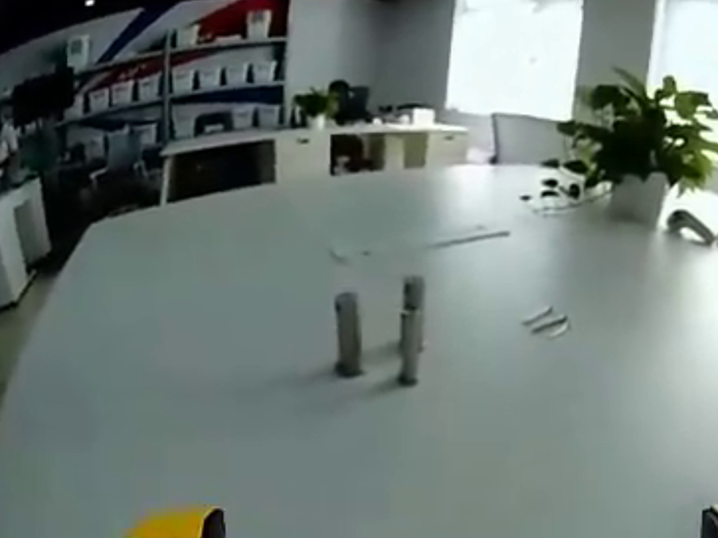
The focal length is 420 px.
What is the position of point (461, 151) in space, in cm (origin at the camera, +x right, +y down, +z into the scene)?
(78.6, -96.3, 323.5)

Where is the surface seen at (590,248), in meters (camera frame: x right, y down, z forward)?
(0.370, -0.043, 0.610)

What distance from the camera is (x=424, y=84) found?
445.4 cm

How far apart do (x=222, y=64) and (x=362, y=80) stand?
6.058ft

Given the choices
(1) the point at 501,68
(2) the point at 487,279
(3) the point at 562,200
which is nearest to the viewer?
(2) the point at 487,279

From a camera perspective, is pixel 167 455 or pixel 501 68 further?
pixel 501 68

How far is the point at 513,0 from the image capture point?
10.200 feet

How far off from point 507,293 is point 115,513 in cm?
43.5

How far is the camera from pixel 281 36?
4.578 metres

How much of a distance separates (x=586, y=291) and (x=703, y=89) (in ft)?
8.005

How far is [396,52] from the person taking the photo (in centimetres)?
484.5

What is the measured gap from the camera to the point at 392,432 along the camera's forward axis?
10.58 inches

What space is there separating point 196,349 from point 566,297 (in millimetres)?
404

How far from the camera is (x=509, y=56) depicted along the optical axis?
329.0cm

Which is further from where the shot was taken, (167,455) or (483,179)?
(483,179)

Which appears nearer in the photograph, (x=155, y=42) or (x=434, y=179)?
(x=434, y=179)

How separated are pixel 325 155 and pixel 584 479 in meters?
2.872

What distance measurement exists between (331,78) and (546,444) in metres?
5.441

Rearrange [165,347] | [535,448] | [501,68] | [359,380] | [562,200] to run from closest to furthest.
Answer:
[535,448] → [359,380] → [165,347] → [562,200] → [501,68]

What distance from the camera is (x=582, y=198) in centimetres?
95.1

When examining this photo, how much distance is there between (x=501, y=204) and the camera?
83.7 cm

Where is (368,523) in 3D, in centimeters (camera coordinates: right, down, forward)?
(0.0, 13.9, 20.3)

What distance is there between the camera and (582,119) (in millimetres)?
2541
